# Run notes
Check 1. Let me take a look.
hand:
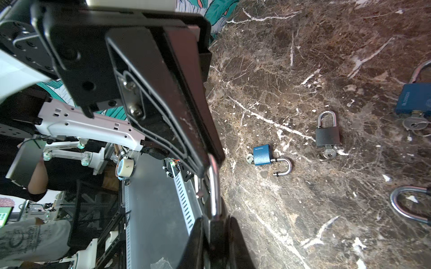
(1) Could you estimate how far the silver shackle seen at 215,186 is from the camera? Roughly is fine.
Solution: 3 inches
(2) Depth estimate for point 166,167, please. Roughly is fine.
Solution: 22 inches
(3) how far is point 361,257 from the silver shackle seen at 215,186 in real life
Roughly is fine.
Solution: 10 inches
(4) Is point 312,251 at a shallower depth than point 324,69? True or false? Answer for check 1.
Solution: true
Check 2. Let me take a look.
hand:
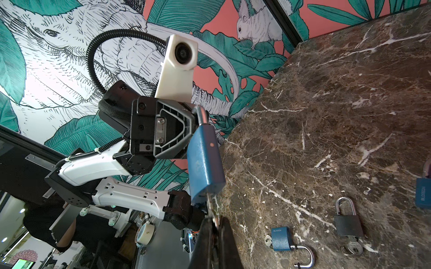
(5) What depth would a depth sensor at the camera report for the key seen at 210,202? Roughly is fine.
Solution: 4 inches
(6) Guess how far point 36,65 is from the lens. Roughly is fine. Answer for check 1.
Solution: 6 inches
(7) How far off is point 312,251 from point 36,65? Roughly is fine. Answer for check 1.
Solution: 16 inches
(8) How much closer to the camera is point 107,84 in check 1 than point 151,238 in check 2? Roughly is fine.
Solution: 26 inches
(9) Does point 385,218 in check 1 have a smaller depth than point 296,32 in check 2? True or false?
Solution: true
